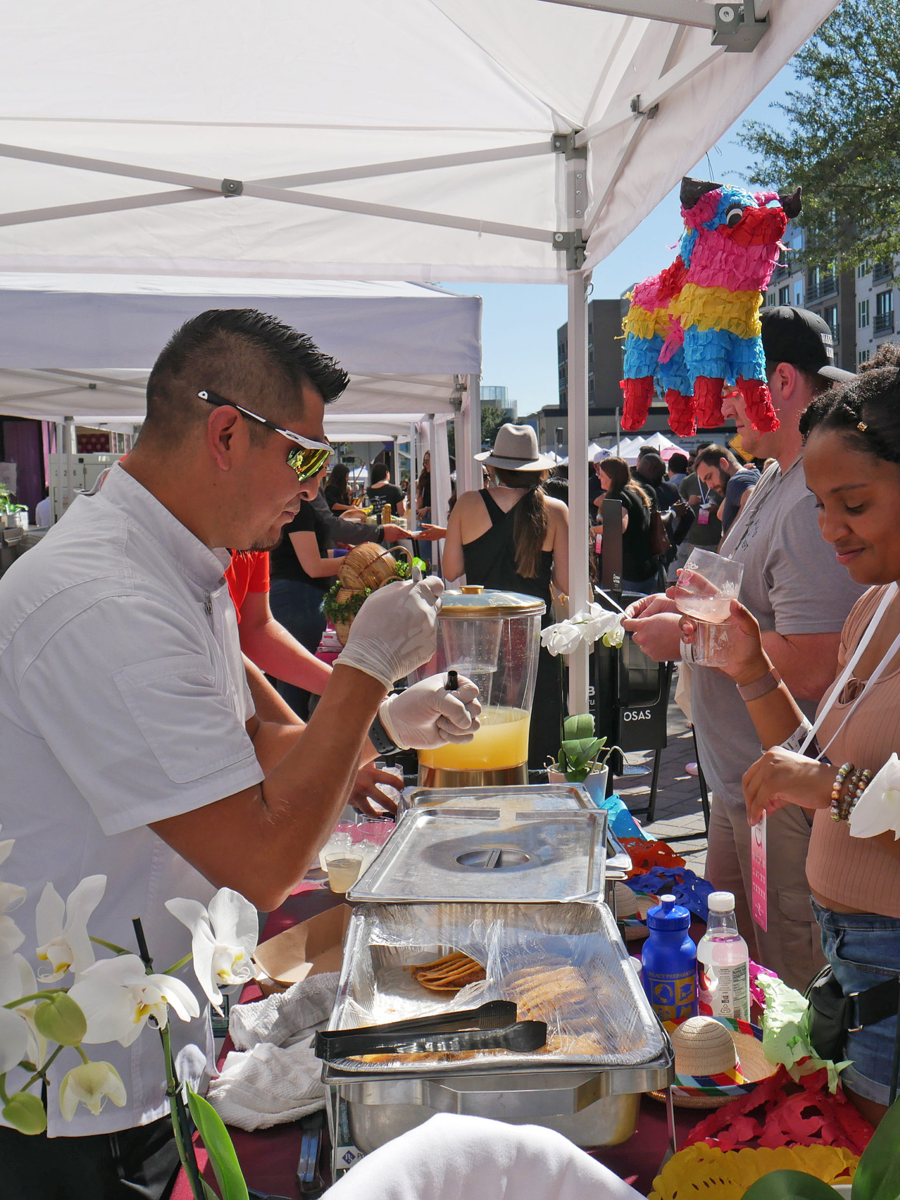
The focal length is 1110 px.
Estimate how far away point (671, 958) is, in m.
1.77
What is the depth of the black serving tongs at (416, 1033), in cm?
127.4
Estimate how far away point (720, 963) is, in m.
1.78
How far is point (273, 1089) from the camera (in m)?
1.52
